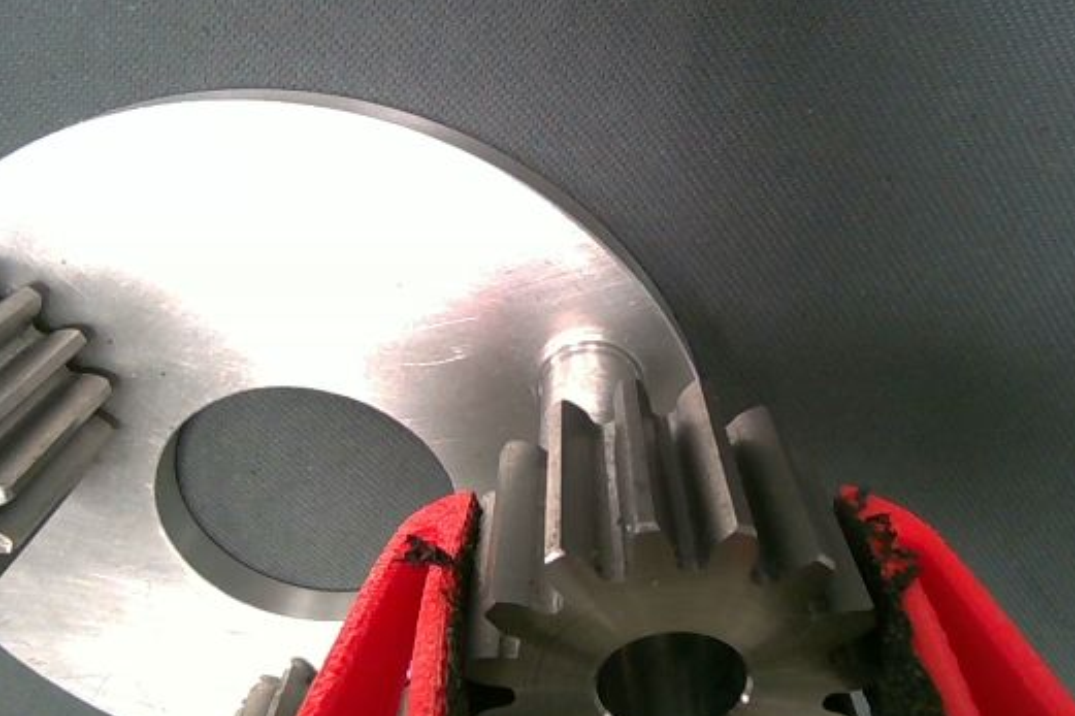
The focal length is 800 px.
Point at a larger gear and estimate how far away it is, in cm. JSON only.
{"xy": [675, 603], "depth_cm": 7.3}
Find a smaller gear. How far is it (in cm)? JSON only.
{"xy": [11, 428], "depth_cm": 10.4}
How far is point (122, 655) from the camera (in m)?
0.151
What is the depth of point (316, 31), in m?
0.108
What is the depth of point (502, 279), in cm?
11.7
